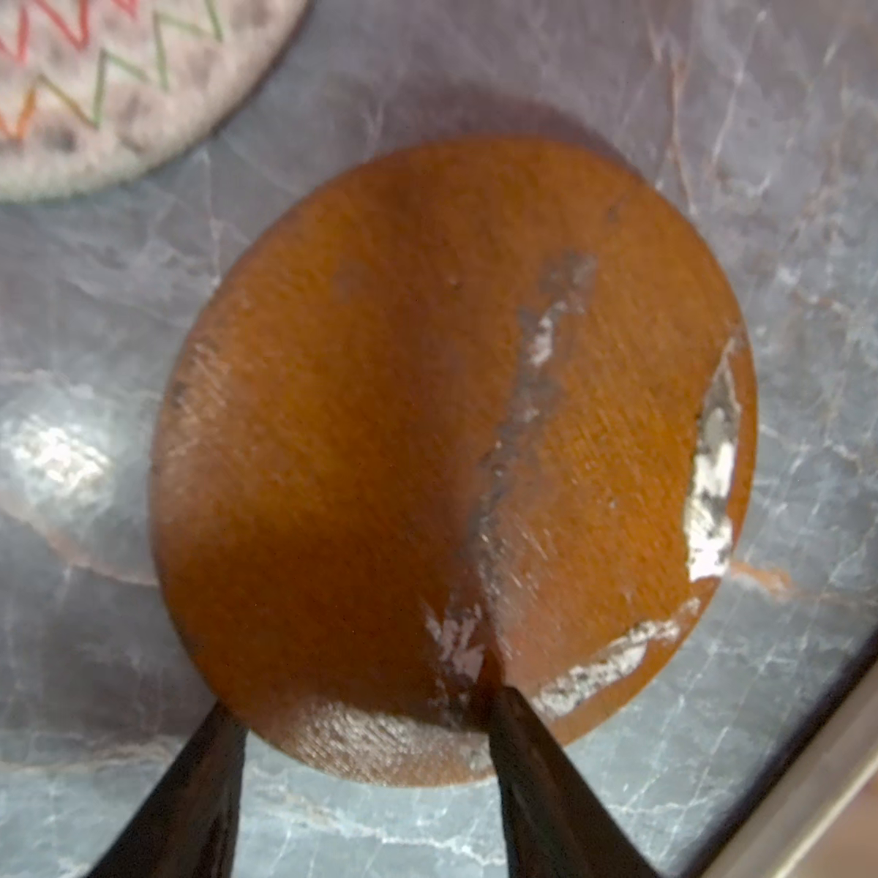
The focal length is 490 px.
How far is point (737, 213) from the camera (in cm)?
9.3
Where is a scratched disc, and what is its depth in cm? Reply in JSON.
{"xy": [454, 440], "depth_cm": 8.2}
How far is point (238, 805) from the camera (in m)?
0.090
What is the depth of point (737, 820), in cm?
14.0
